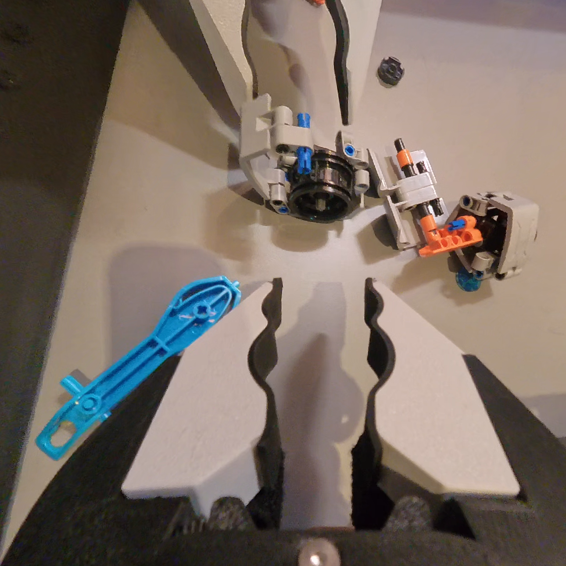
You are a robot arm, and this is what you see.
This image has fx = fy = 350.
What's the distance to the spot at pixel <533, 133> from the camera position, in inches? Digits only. 9.6
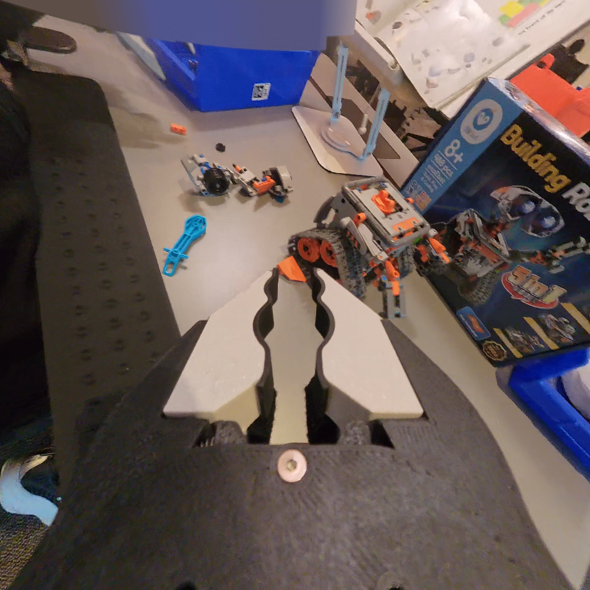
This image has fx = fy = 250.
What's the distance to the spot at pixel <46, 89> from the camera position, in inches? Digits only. 13.1
